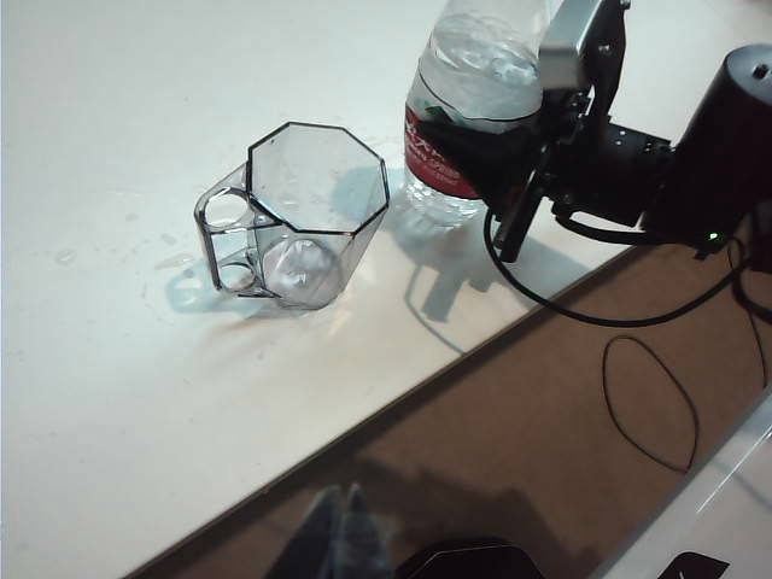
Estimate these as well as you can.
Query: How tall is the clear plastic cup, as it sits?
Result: roughly 4 inches
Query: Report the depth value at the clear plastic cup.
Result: roughly 11 inches
